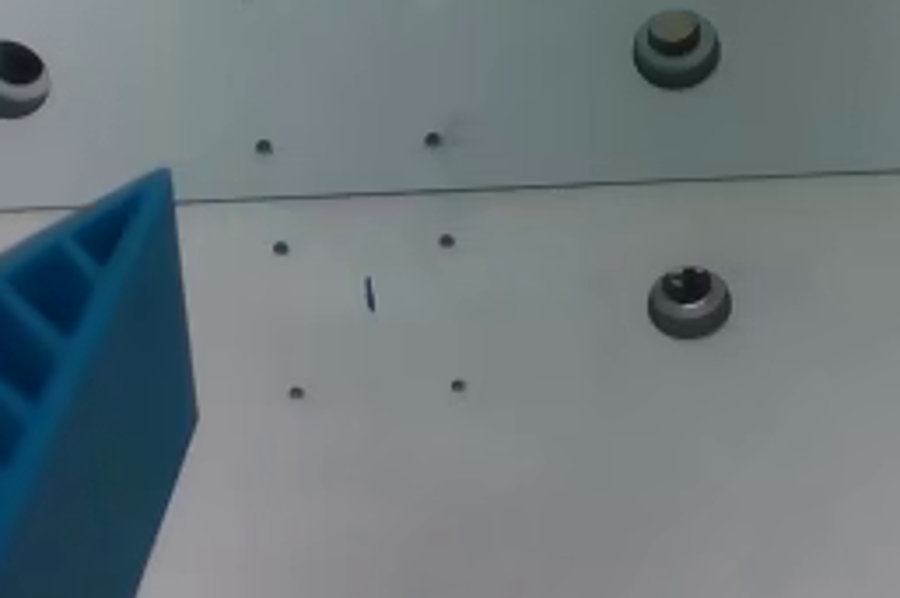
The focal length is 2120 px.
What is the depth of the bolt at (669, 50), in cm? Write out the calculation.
Physical size ≈ 1.9 cm
Edge pixels: (632, 50), (719, 50)
Apparent size = 719 - 632 = 87 px
Distance = focal length * physical size / apparent size = 2120 * 1.9 / 87 = 46.3 cm
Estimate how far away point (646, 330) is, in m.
0.485
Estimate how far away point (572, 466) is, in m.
0.500
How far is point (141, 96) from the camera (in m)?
0.456
